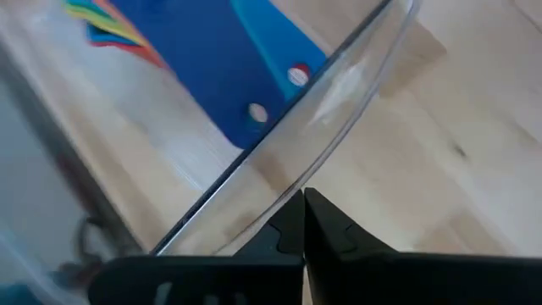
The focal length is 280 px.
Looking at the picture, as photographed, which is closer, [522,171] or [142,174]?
[522,171]

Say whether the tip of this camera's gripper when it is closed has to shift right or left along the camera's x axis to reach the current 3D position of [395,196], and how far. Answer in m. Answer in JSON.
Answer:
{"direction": "right", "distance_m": 0.060}

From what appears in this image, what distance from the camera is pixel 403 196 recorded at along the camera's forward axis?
0.161 meters

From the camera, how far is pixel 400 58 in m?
0.164

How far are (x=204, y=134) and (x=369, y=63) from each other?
0.374 feet

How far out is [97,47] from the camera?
20.3 cm

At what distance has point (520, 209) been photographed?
15.0cm

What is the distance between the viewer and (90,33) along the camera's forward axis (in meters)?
0.204

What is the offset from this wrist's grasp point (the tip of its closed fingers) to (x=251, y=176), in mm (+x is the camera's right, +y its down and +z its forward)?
(-26, -4, 69)

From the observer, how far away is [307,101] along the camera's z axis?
0.569ft

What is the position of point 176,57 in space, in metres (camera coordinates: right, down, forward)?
(-0.068, -0.067, 0.190)

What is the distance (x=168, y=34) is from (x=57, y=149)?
0.397ft

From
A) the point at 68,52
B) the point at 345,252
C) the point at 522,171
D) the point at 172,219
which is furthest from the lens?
the point at 68,52

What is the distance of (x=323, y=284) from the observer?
7.3 centimetres

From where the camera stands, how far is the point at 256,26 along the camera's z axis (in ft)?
0.593

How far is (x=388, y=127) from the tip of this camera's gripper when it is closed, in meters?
0.086

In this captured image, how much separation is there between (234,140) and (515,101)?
0.164 m

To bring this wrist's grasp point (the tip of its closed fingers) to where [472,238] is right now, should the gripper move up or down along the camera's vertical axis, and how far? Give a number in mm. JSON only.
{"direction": "down", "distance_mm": 29}

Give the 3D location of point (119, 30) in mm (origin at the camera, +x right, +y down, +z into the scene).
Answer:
(-113, -90, 199)

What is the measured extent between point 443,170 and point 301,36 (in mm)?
118

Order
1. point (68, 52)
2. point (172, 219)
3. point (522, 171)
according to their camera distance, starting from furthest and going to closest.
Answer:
point (68, 52), point (172, 219), point (522, 171)

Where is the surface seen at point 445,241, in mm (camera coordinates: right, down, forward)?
(97, 50, 156)

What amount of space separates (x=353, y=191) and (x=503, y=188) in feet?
0.265

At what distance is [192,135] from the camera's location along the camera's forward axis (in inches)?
7.33

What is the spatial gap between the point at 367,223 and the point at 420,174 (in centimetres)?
4.2

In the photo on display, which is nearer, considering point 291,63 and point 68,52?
point 291,63
